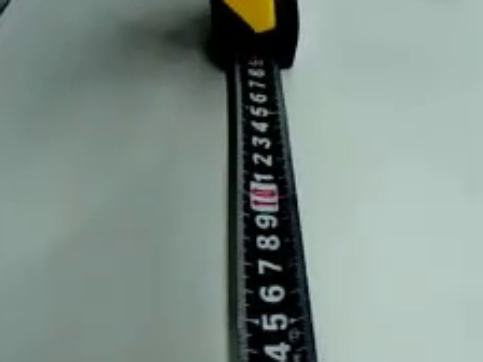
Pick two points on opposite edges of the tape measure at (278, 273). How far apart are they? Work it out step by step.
Real size ≈ 2.4 cm
Edges: (234, 278), (305, 271)
Apparent size = √((305 − 234)² + (278 − 271)²) = 71 px
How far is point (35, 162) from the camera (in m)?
0.193
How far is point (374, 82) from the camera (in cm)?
22.9
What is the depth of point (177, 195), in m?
0.182
